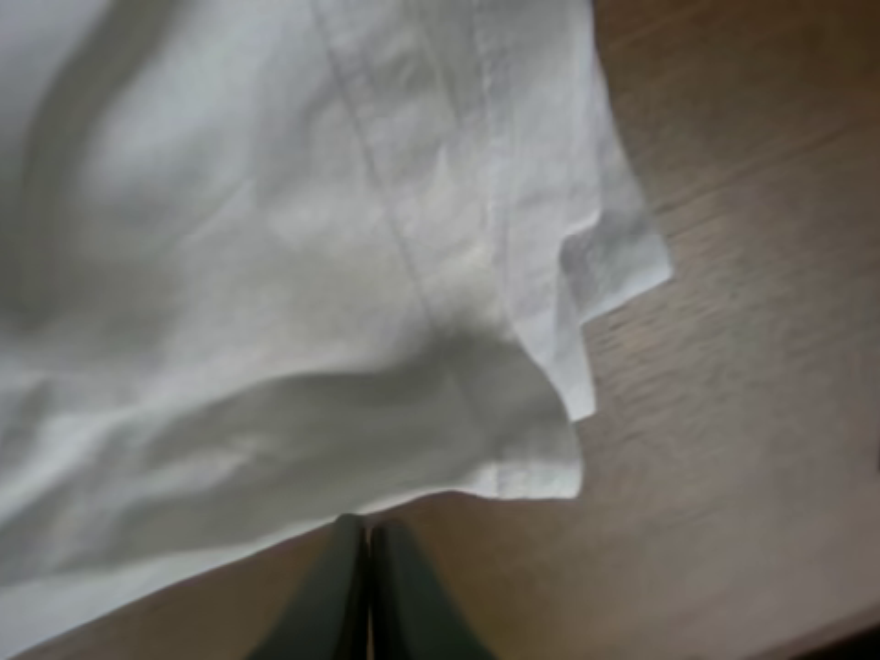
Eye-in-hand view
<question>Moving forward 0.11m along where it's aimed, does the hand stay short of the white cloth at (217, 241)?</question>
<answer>nope</answer>
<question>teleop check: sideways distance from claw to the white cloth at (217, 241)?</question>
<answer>left 38mm</answer>
